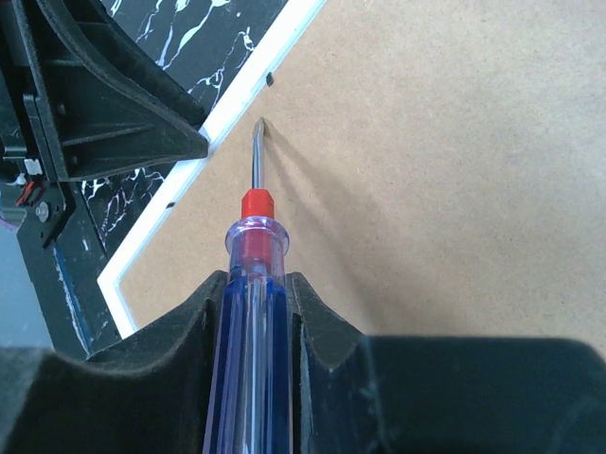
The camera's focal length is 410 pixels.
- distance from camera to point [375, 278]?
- About 191 millimeters.
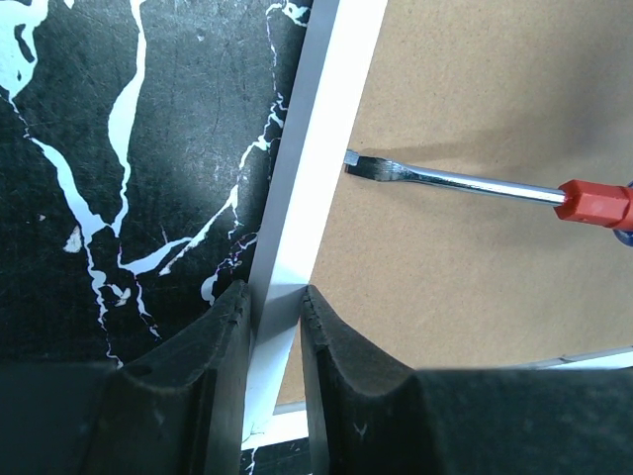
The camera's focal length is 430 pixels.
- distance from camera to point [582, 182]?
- About 146 millimeters.
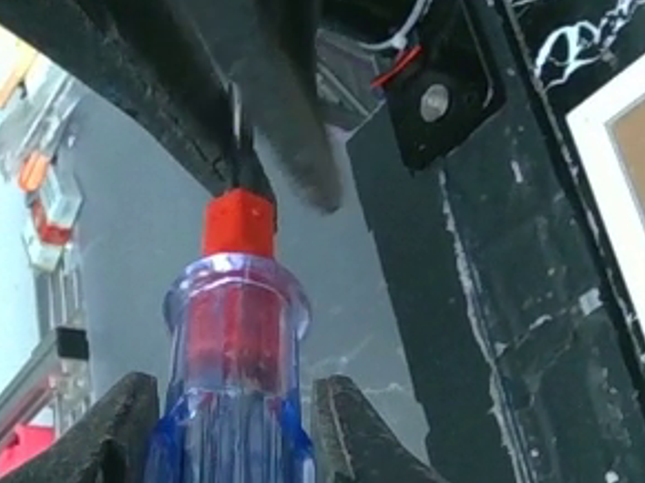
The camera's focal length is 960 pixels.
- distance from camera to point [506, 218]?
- About 467 millimeters.
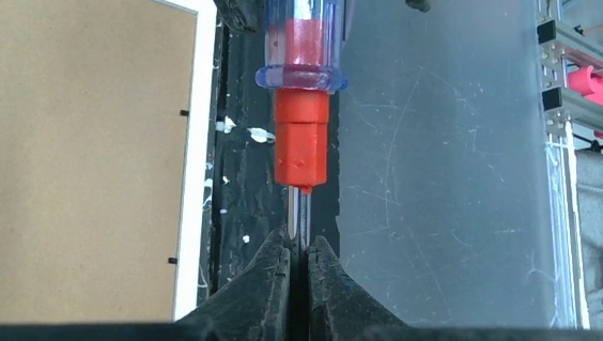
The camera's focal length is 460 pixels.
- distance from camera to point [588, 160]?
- About 846 millimeters.
